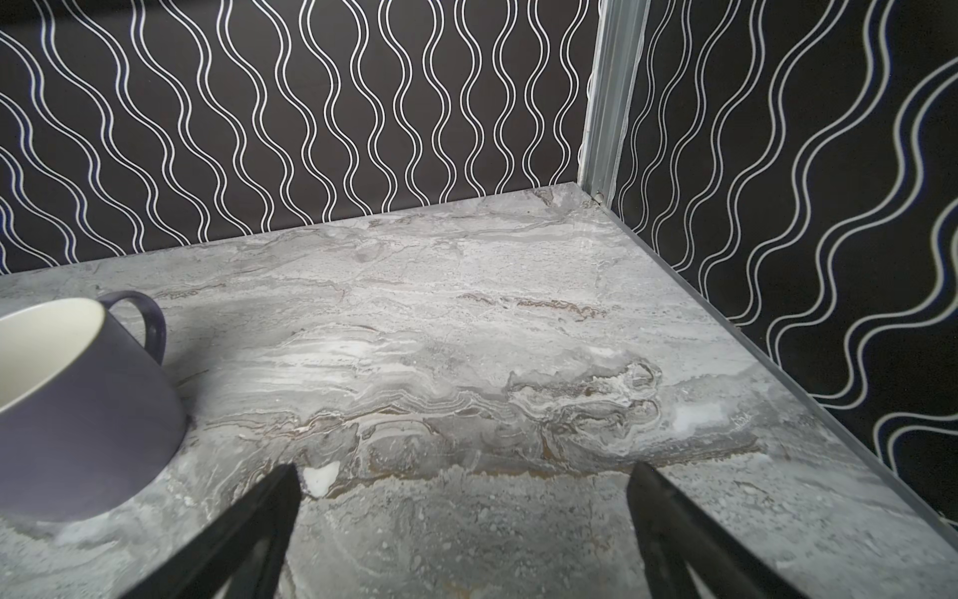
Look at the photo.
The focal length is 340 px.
### Under 36 centimeters from my fingertips to the lavender-grey mug?
yes

